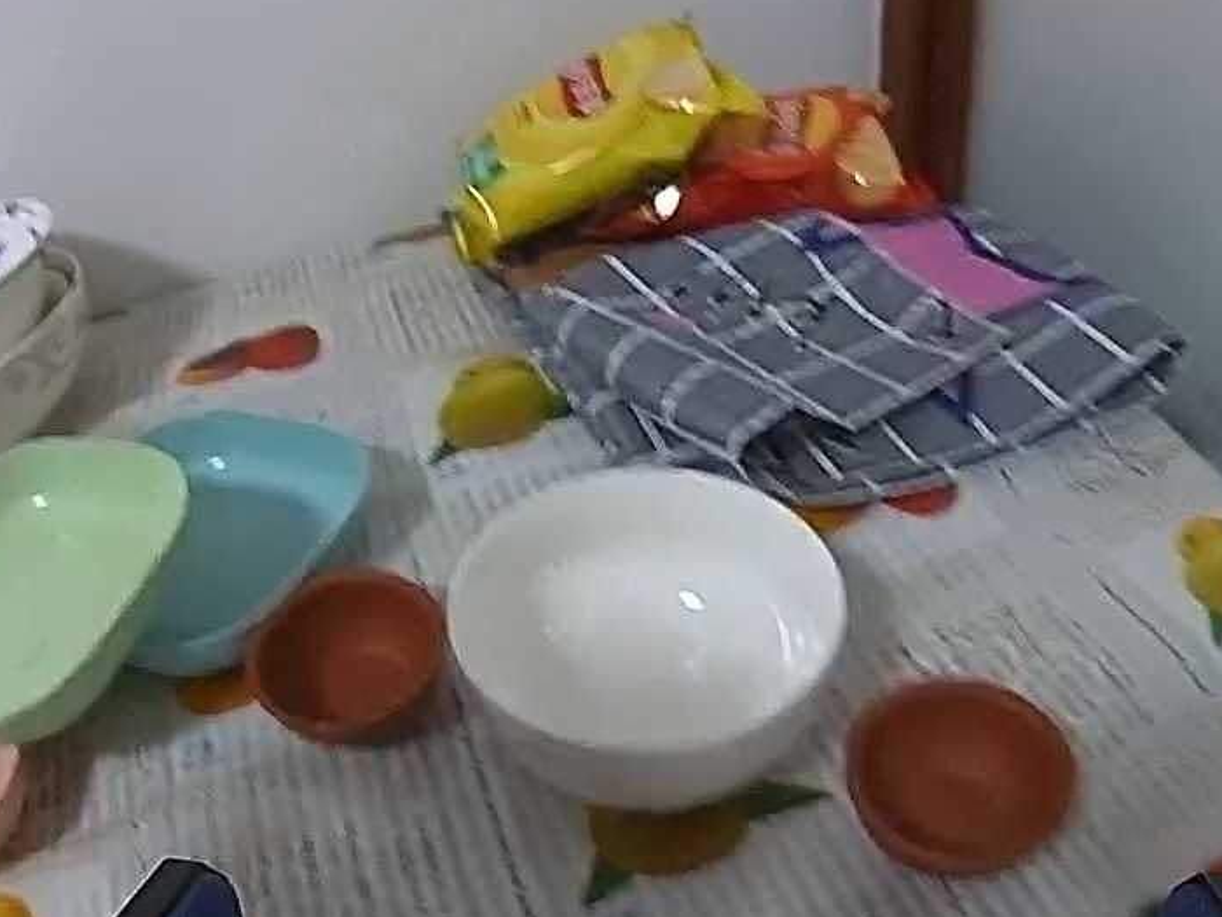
Is the white bowl at (645, 631) broader than 50 mm? (yes/no)
Yes.
On the image's horizontal axis, does the blue plate at (276, 489) fall left or right of the white bowl at (645, 631)?
Left.
To head to the blue plate at (276, 489), should the white bowl at (645, 631) move down or up in the image?
Up.
Looking at this image, is the brown bowl at (955, 774) placed to the right or the left of the white bowl at (645, 631)?
Right.
Vertically in the image, from the white bowl at (645, 631) to the brown bowl at (955, 774): up or down?
Down.
